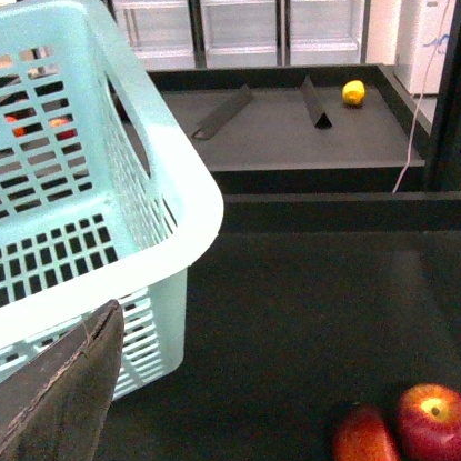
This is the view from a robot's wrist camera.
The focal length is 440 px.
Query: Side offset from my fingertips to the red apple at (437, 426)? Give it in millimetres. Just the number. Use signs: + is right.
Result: +158
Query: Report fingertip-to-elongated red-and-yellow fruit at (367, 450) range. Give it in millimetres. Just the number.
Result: 392
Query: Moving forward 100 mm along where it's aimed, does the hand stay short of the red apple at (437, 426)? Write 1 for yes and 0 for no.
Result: 1
